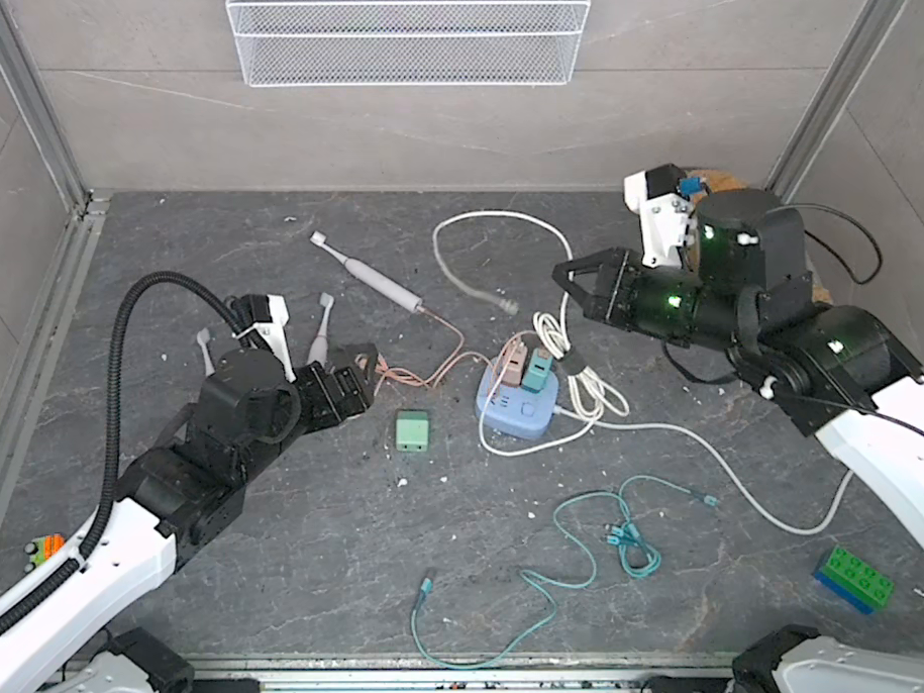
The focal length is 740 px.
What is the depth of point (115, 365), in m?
0.577
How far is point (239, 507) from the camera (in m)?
0.608
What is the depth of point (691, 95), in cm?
112.3
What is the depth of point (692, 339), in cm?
58.3
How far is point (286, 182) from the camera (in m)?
1.263
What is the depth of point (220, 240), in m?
1.170
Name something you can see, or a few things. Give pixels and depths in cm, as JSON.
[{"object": "white wire mesh basket", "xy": [454, 28], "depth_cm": 90.0}, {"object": "green charging cable", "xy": [679, 485], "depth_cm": 91.3}]
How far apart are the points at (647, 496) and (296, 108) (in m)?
0.746
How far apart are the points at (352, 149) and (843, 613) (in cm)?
89.4
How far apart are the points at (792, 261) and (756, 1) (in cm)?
64.5
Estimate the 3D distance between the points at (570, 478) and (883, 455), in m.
0.493
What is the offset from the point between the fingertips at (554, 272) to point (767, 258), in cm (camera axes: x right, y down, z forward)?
10.0, -1.4, -20.7
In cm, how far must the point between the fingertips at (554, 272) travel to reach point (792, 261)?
23.1
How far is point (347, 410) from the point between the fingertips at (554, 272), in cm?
24.0
